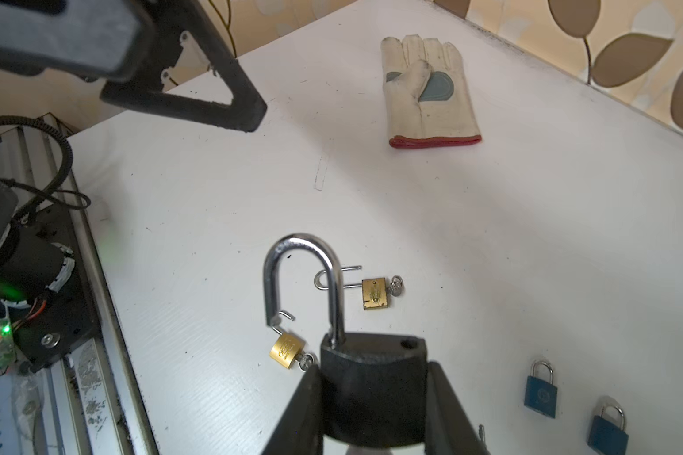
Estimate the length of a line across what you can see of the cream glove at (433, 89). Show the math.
Real span ≈ 13.4 cm
Opposite edges: (385, 95), (466, 86)
Span in pixels = sqrt((466 - 385)^2 + (95 - 86)^2) = 81 px
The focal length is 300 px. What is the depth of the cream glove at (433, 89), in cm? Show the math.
Distance from the camera = focal length * real span / span in pixels = 300 * 13.4 / 81 = 49.6 cm
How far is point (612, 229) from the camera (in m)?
0.35
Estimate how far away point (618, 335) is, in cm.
29.5
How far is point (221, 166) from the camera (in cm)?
42.7
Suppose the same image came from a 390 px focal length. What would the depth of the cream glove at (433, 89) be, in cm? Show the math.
Distance from the camera = focal length * real span / span in pixels = 390 * 13.4 / 81 = 64.5 cm
